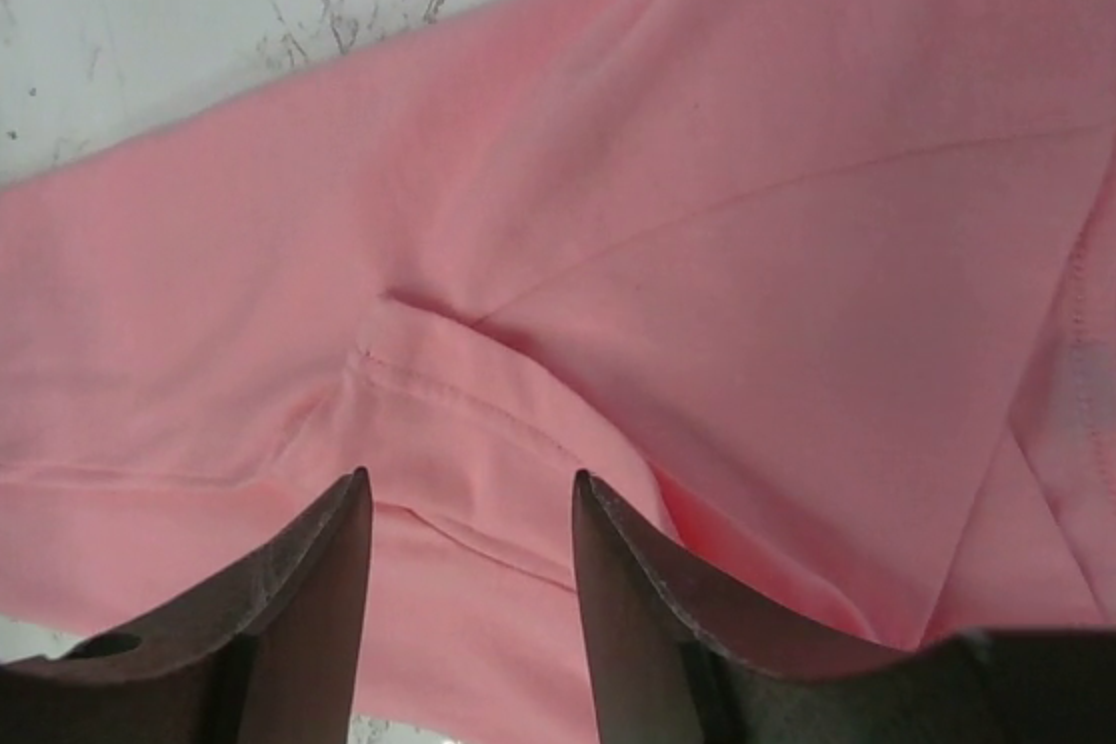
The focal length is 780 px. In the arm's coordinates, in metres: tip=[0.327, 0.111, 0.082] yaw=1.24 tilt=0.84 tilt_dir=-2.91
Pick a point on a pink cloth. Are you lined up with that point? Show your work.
Pink cloth: at (731, 223)
Going straight down, the gripper lands at: (600, 426)
Error right in the picture ≈ 0.031 m
Error up in the picture ≈ 0.052 m
Picture right, in the arm's axes = (cos(yaw), sin(yaw)) = (cos(1.24), sin(1.24)) = (0.325, 0.946)
Picture up, in the arm's axes = (-sin(yaw), cos(yaw)) = (-0.946, 0.325)
Move = error right × picture right + error up × picture up = 0.031 × (0.325, 0.946) + 0.052 × (-0.946, 0.325) = (-0.039, 0.046) m
Target = tip + move = (0.327, 0.111) + (-0.039, 0.046) = (0.288, 0.157) m
Length of the move = √((-0.039)² + 0.046²) = 0.060 m
Lined up (within 0.02 m)? 0.060 ≥ 0.02, so no
